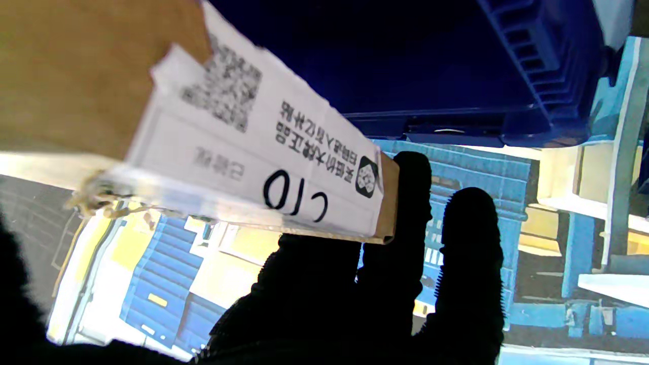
Looking at the point at <605, 109> and the crate wall @ <532, 65>, the camera sits closer to the crate wall @ <532, 65>.
The point at <601, 144> lies at roughly 11 inches from the camera.
The camera is separated from the point at <330, 89> by 11 inches.
